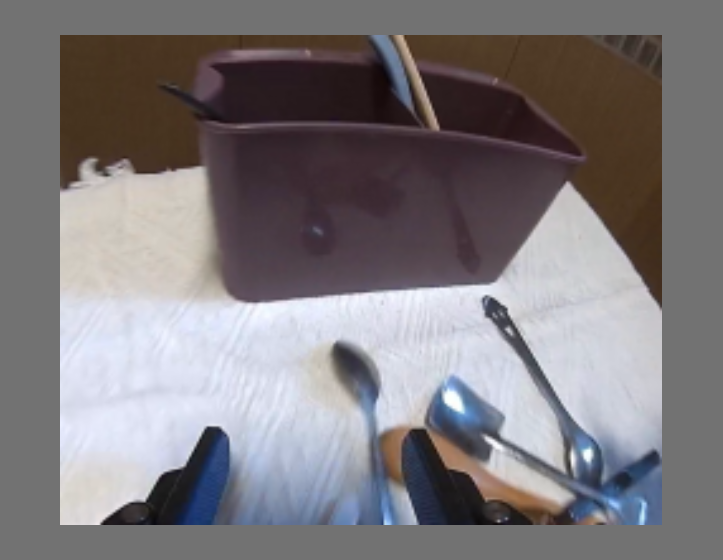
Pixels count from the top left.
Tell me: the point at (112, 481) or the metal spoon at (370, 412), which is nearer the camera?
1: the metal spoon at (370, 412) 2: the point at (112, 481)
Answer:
2
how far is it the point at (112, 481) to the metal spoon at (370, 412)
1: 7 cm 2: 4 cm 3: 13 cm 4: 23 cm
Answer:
3
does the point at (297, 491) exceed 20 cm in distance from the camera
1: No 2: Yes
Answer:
1
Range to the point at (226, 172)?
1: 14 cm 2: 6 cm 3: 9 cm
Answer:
1
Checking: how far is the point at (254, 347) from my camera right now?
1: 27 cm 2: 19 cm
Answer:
2
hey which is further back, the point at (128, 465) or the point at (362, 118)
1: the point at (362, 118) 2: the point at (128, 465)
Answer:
1
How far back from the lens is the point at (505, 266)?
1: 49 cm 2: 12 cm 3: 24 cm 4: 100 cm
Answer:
3
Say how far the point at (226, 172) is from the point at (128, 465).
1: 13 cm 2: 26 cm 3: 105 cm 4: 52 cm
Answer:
1
